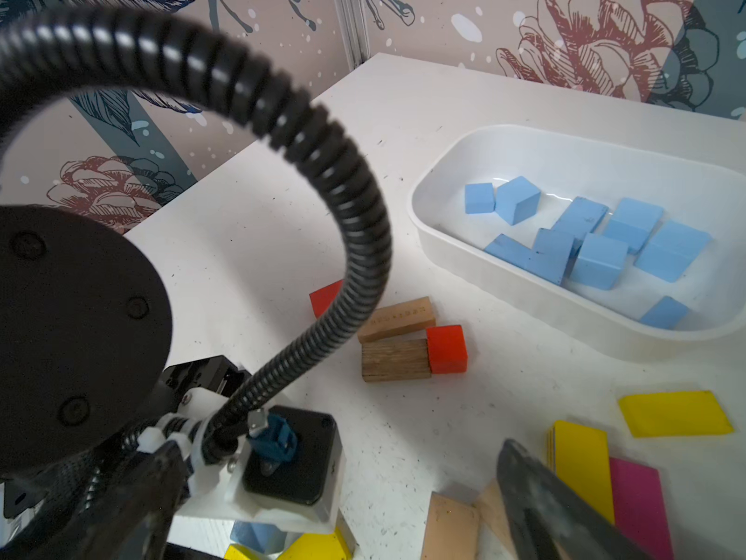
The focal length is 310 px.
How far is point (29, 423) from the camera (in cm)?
7.0
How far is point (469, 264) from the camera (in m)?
0.28
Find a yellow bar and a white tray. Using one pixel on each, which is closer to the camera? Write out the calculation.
Yellow bar: pixel (689, 413), depth: about 20.7 cm
White tray: pixel (708, 197), depth: about 25.0 cm
Depths: 20.7 < 25.0
Closer to the camera: yellow bar
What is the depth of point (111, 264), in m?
0.09
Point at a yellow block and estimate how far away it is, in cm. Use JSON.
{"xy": [577, 444], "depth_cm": 20.1}
